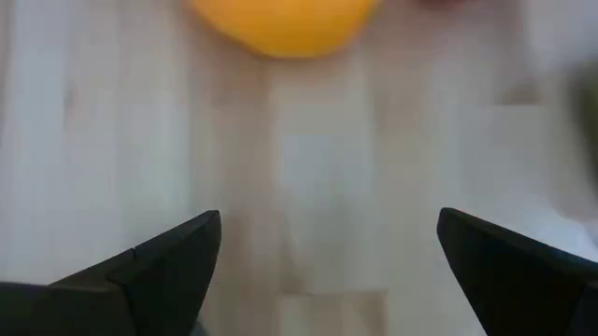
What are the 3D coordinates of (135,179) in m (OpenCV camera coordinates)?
(-0.070, 0.004, 0.126)

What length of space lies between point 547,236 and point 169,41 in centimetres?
19.5

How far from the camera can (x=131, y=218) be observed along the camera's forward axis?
0.406ft

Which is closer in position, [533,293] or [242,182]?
[533,293]

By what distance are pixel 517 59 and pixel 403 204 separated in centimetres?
9.6

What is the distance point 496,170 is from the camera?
14.0 cm

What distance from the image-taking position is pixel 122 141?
128 mm

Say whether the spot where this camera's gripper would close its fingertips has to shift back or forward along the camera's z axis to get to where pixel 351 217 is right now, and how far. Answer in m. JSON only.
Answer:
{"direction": "forward", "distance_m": 0.022}

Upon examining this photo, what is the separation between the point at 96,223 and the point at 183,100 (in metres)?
0.06

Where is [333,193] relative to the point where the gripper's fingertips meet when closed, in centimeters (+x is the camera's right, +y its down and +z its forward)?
(0.4, -0.9, 2.3)

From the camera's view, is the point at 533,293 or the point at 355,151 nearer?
the point at 533,293

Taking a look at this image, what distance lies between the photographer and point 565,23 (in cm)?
15.5

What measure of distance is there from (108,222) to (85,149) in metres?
0.03

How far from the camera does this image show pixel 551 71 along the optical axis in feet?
0.49

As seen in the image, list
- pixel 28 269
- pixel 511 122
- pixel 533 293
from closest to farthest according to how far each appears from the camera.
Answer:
pixel 533 293
pixel 28 269
pixel 511 122

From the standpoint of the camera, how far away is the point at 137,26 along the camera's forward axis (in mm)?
136

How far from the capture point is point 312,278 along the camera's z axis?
12.7 cm

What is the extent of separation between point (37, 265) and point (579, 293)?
170 mm

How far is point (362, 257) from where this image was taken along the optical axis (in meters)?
0.13

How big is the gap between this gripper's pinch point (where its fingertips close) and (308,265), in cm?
2.8

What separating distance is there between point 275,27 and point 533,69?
132mm

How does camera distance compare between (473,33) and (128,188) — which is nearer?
(128,188)

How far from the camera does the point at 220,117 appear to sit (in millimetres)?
133

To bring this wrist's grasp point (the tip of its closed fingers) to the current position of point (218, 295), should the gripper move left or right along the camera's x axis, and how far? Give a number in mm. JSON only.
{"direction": "left", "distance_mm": 44}

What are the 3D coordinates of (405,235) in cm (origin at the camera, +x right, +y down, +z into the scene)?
(4.6, 2.8, 13.3)

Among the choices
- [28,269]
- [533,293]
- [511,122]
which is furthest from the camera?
[511,122]

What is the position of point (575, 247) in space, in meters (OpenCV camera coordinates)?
(0.127, 0.036, 0.139)
